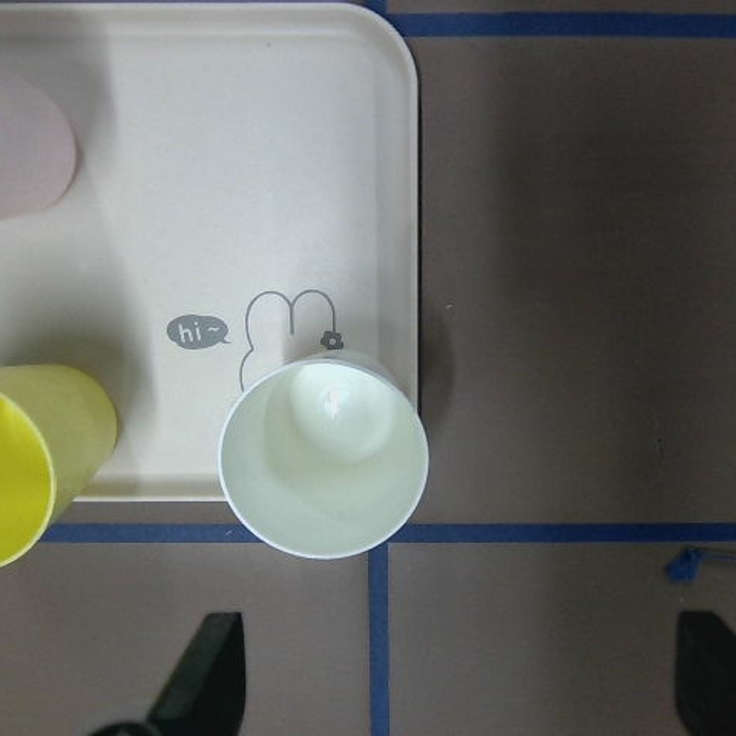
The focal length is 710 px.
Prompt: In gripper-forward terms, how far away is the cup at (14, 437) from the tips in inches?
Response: 6.4 in

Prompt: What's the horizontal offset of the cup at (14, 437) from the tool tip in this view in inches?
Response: left 7.6 in

